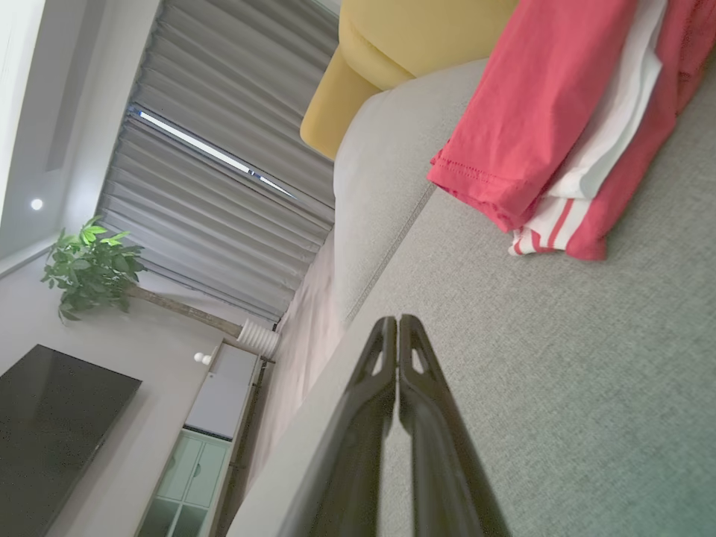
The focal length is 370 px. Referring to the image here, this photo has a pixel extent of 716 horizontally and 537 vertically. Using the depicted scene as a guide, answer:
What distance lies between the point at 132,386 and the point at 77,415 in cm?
39.0

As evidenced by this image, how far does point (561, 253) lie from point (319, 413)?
1.003ft

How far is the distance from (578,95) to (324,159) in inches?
143.95

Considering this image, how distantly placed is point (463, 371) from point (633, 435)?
96 mm

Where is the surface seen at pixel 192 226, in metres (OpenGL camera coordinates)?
(-1.657, 0.415, -3.897)

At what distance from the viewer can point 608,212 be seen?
155mm

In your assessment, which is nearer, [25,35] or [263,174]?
[25,35]

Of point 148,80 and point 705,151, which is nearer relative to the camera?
point 705,151

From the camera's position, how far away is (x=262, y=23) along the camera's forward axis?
128.19 inches

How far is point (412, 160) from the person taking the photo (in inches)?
25.08

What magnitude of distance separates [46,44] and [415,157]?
3.297m

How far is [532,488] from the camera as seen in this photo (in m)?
0.139

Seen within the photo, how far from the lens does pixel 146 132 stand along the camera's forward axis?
11.652ft

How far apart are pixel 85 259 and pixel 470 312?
3.501 meters

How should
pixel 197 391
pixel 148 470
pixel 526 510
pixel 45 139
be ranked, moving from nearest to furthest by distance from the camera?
pixel 526 510, pixel 148 470, pixel 197 391, pixel 45 139

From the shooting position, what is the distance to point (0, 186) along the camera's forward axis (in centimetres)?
285.4

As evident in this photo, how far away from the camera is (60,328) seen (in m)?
2.918

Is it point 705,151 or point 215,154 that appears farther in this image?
point 215,154

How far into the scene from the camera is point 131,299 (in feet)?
11.550

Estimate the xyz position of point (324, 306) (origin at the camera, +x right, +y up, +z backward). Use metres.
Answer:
(-0.227, -0.262, -2.500)

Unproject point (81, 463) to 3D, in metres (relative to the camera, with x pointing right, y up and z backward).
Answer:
(-1.562, -1.102, -2.085)

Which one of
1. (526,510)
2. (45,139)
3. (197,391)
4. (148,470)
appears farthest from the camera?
(45,139)

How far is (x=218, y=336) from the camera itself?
3.673 m
